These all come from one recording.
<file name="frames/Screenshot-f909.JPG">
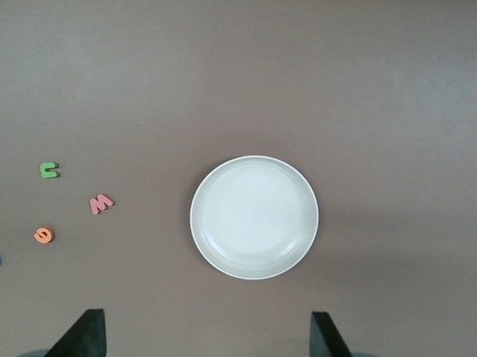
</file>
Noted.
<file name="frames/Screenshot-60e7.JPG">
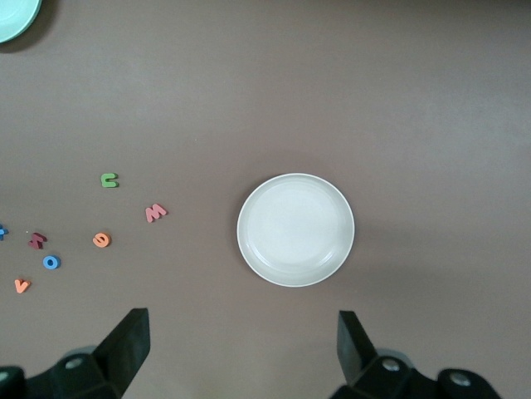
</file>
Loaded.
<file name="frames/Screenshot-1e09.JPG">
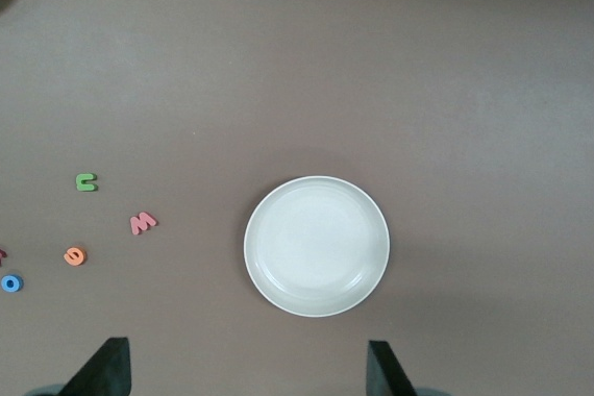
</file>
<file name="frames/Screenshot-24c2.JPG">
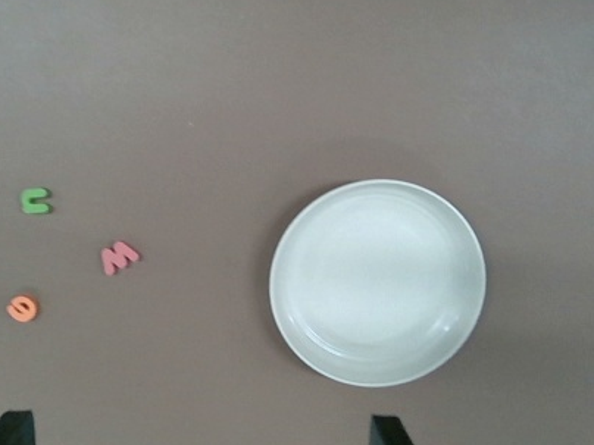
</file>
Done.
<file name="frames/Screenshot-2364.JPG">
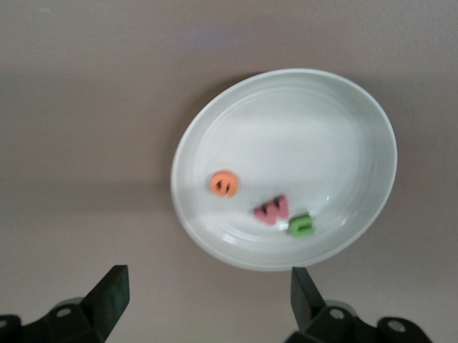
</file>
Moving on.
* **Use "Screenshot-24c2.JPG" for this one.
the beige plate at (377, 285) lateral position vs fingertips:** 5.5 inches right
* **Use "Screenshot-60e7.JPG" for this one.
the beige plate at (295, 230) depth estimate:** 22.1 inches
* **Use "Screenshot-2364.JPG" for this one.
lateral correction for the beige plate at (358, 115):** 4.6 inches right
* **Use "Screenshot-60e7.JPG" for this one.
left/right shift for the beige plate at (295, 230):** 2.5 inches right
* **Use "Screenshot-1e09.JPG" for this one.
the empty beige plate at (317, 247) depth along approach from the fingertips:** 15.8 inches
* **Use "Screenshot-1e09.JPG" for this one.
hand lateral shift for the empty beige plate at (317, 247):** 2.7 inches right
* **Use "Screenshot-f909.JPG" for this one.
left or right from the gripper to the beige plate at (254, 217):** right
